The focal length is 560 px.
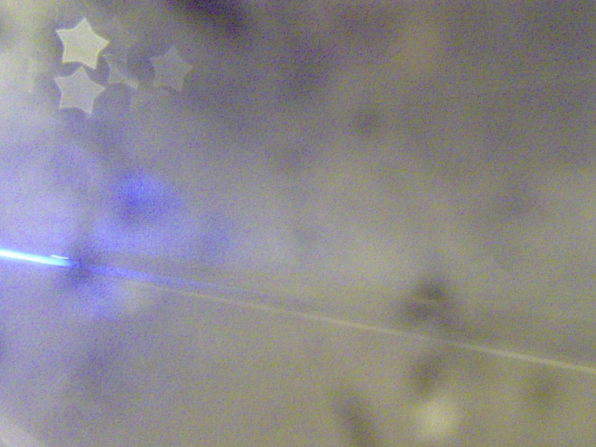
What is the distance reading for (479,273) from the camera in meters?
6.79

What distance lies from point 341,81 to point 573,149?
352cm

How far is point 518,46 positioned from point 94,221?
36.0ft

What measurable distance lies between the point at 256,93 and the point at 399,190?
334 cm

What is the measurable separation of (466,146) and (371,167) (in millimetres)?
1553

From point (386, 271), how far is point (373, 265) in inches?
9.0

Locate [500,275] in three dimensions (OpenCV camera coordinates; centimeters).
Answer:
(240, 60, 659)

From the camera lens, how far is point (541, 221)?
20.8 feet

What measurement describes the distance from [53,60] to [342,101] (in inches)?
345

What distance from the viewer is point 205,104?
10.7 metres

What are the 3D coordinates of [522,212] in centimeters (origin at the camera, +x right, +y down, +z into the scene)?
(265, -12, 650)

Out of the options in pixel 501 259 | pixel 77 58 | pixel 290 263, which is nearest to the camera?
pixel 501 259

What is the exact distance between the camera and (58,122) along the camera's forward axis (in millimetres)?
15240

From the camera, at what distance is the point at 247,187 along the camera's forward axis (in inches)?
397

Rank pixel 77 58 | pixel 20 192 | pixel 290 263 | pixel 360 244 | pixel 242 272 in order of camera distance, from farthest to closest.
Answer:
pixel 20 192, pixel 77 58, pixel 242 272, pixel 290 263, pixel 360 244

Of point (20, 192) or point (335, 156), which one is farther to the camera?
point (20, 192)

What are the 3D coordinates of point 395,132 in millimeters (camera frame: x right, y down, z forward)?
(1371, -1237, 7715)

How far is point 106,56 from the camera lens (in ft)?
40.8

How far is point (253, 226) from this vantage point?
990 cm

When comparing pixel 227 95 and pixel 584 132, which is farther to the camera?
pixel 227 95

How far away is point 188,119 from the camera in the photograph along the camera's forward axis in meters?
11.1

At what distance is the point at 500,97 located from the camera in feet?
21.6

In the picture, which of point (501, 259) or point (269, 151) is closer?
point (501, 259)
